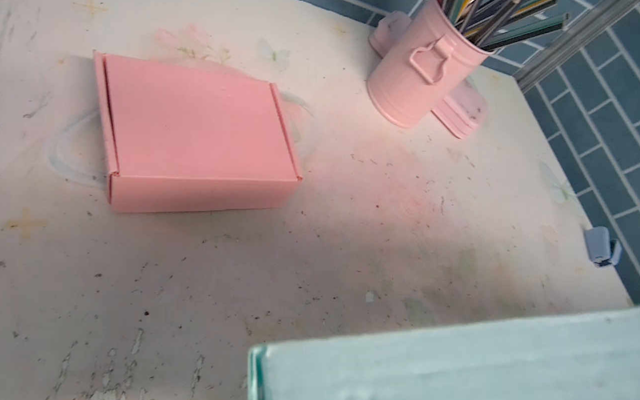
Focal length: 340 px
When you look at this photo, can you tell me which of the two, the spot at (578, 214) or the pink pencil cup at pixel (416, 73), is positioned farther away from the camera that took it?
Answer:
spot at (578, 214)
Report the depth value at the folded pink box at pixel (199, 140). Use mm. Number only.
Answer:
256
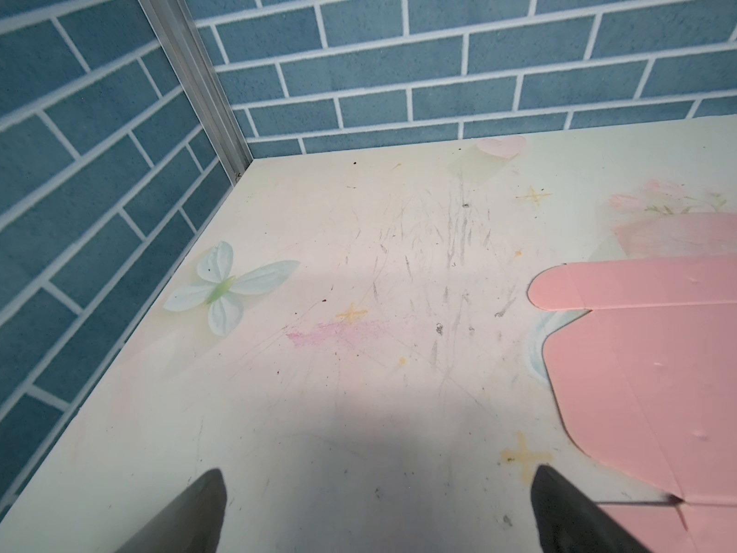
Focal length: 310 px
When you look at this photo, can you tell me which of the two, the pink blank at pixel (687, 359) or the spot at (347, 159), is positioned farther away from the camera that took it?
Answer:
spot at (347, 159)
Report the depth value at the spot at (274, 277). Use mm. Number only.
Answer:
277
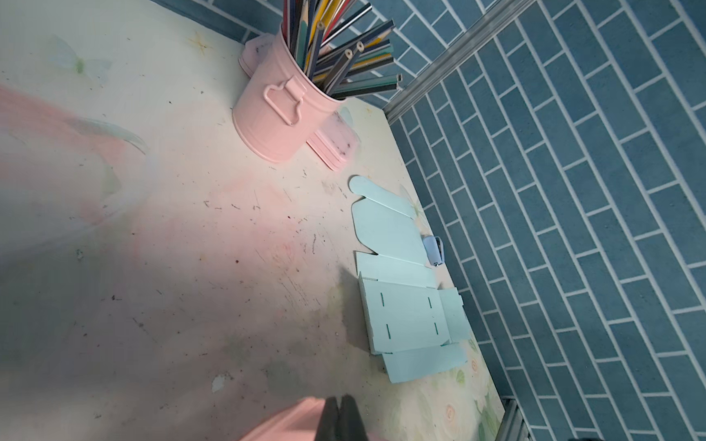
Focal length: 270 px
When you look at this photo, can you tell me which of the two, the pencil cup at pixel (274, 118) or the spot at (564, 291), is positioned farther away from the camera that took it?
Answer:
spot at (564, 291)
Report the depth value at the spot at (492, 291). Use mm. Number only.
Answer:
663
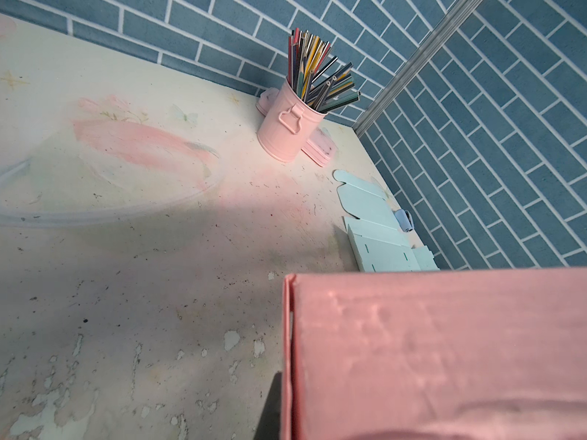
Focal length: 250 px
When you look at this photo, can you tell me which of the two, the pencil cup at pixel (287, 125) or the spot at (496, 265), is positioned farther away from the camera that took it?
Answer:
spot at (496, 265)
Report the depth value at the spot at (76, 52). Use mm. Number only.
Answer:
371
